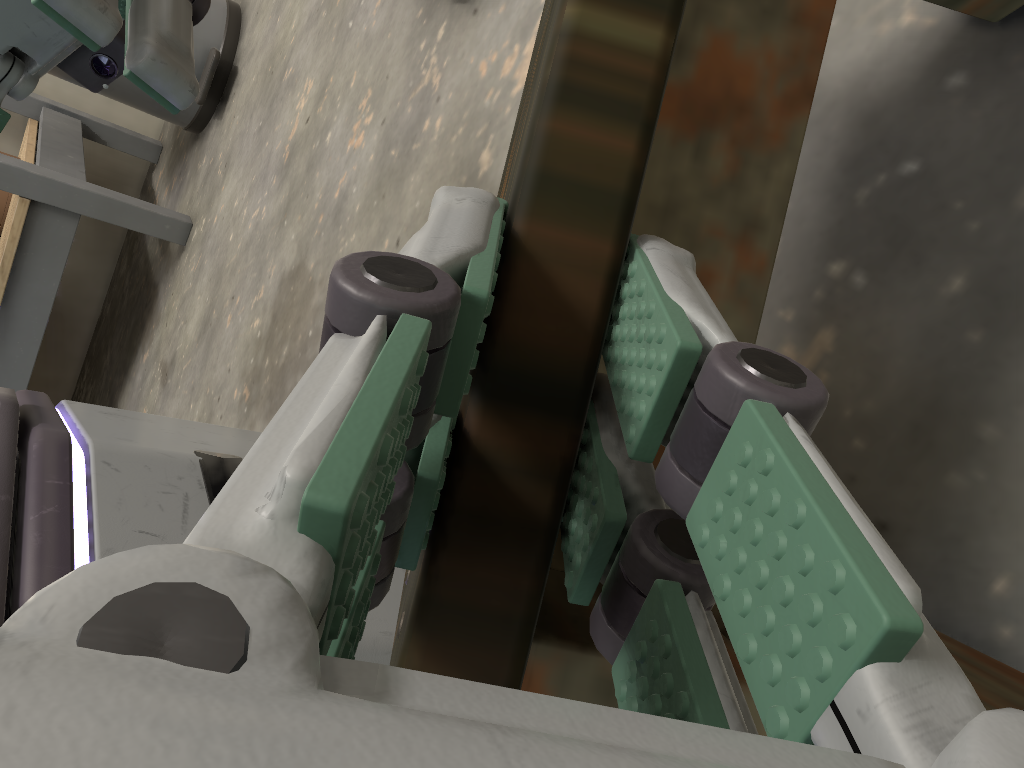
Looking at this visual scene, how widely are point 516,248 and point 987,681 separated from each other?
0.540 feet

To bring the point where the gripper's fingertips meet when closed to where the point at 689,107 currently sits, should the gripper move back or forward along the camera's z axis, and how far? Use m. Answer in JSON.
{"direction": "forward", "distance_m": 0.061}

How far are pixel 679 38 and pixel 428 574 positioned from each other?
0.500 ft

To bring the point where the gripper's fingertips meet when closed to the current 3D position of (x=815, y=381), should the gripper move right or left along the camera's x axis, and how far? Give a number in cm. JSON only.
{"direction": "right", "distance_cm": 3.5}

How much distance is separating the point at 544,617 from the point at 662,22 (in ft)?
0.367

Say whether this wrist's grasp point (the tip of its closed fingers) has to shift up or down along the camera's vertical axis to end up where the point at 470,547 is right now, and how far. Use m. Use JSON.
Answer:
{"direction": "down", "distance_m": 0.029}

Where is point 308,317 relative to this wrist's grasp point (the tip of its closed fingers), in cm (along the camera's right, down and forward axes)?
(-22.0, -7.0, 63.7)

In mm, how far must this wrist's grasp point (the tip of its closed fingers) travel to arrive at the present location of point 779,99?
119

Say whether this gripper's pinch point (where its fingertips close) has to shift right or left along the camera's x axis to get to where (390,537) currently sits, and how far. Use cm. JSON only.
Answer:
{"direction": "left", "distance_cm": 2.1}

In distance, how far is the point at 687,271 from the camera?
12.2 centimetres

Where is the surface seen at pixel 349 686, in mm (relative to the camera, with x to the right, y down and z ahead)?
(-10, 18, 42)

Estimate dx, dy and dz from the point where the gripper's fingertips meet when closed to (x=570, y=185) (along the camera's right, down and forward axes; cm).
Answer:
(0.6, -3.3, -0.6)

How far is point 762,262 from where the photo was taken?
192 mm

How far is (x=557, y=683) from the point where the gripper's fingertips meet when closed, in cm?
5.6

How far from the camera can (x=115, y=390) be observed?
1474mm

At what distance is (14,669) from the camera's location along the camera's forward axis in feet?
0.106

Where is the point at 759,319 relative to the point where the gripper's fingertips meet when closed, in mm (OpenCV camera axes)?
(62, -16, 63)

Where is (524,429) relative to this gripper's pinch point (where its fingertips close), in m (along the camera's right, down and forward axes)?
(-0.001, 0.009, -0.007)

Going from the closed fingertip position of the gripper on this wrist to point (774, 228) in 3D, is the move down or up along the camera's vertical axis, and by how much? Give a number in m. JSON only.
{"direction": "up", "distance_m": 0.040}

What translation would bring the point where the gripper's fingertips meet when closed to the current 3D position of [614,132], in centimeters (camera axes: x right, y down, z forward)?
(1.4, -4.2, -0.6)
